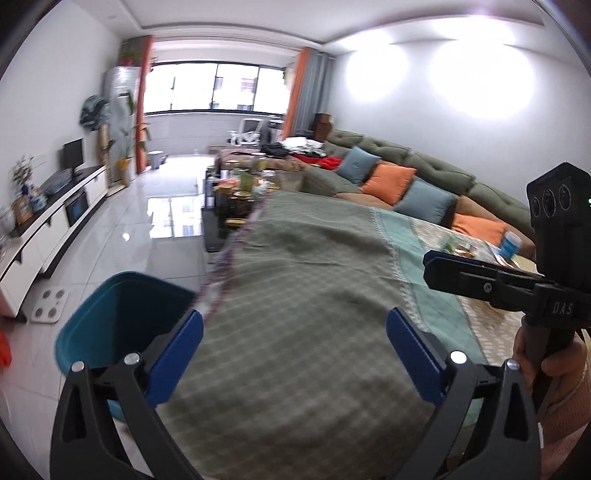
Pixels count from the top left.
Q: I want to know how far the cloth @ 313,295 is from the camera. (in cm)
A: 22
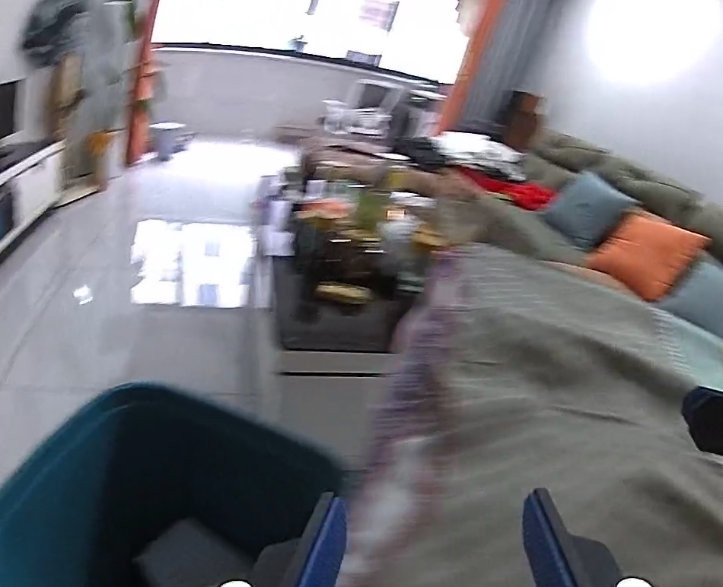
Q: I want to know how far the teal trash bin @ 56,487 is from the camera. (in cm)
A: 22
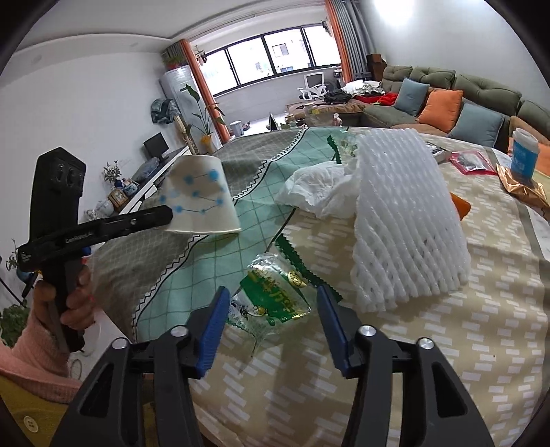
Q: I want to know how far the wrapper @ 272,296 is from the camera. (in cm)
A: 13
